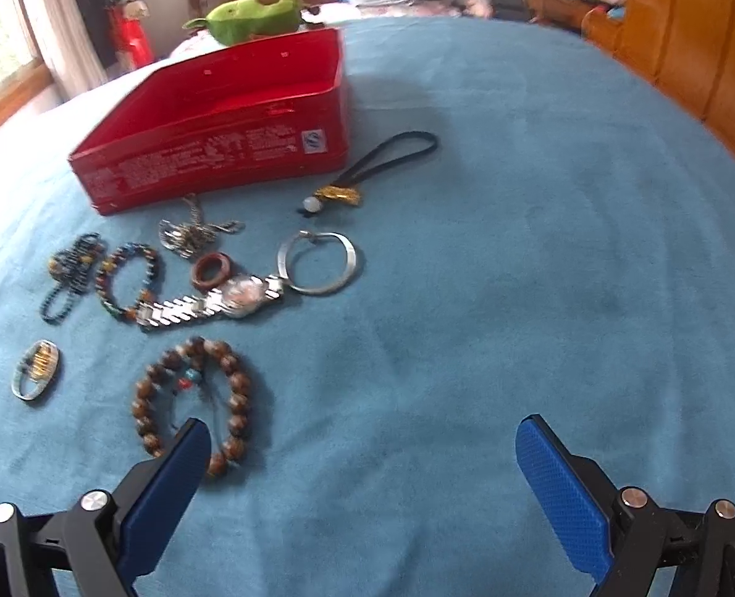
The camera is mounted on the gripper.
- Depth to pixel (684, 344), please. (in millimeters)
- 175 millimeters
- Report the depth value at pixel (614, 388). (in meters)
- 0.17 meters
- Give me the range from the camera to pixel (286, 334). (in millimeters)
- 198 millimeters
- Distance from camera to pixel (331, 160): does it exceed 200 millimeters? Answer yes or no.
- Yes
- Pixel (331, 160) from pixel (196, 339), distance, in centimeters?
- 16 centimeters
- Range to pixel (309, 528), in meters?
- 0.14 meters
